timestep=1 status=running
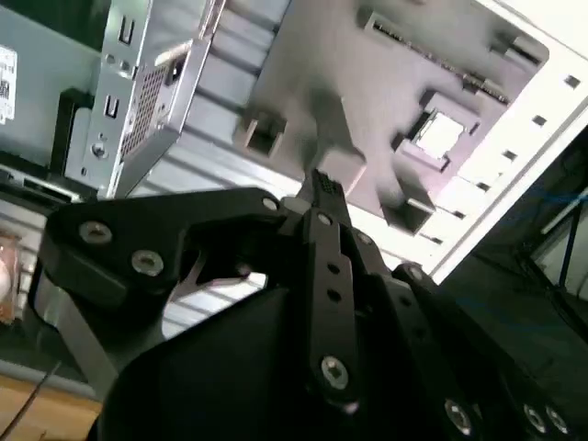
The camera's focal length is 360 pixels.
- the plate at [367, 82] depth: 32.8 cm.
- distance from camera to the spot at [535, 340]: 174.4 cm.
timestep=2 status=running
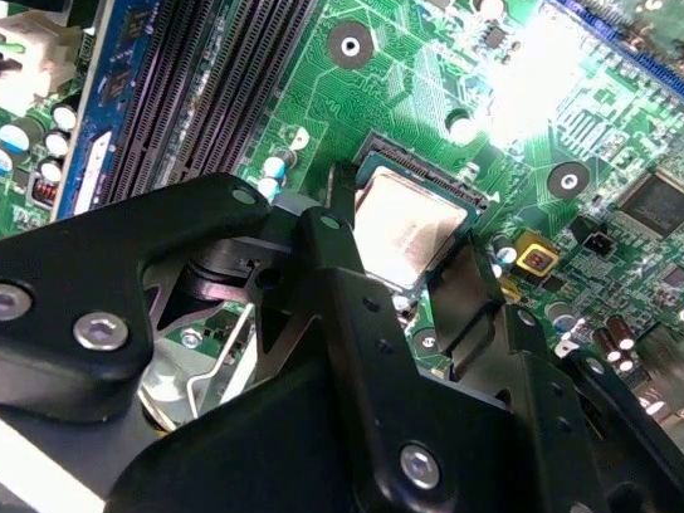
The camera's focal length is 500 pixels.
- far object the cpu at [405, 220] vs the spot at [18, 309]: The cpu at [405, 220].
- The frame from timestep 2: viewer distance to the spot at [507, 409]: 9.0 cm.
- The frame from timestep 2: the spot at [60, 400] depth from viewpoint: 6.3 cm.
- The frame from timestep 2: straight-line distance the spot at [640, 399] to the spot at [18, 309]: 20.1 cm.
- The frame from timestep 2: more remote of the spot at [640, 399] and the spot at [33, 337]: The spot at [640, 399].
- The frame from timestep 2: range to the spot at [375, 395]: 7.0 cm.
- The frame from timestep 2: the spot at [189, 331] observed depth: 18.4 cm.
